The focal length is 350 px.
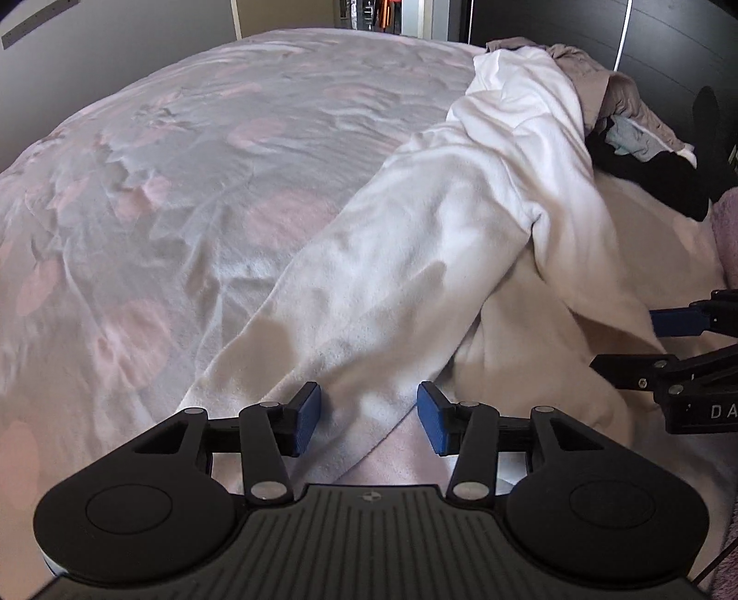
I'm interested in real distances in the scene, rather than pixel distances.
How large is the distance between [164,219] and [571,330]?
1.024 feet

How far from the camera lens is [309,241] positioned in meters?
0.225

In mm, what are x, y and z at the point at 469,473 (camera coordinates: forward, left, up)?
(65, -21, -35)

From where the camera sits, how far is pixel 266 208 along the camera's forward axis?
25.0 centimetres

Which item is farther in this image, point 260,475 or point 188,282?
point 188,282

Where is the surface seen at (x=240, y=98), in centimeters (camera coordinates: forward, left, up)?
(41.6, 19.3, 31.3)

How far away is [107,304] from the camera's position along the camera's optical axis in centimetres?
20.1

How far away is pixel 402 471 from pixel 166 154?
41.1 cm

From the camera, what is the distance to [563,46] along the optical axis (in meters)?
0.280

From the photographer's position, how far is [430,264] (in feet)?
0.626

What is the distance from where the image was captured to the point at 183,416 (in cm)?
8.7

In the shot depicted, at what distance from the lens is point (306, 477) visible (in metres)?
0.140

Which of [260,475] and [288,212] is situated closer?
[260,475]

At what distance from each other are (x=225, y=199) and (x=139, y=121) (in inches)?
15.37

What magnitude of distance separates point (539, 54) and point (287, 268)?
1.245ft

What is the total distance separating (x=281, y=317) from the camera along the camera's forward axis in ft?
0.619

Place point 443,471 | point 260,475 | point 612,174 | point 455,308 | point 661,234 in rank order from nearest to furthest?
1. point 260,475
2. point 443,471
3. point 455,308
4. point 661,234
5. point 612,174

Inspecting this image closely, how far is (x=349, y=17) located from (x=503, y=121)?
200.75 inches

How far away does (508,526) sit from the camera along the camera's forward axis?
0.048 meters

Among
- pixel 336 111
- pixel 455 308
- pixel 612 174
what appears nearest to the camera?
pixel 455 308

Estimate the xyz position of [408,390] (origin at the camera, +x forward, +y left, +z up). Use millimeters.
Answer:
(163, -19, -40)

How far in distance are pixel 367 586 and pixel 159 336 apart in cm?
19.7

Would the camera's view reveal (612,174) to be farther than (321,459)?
Yes
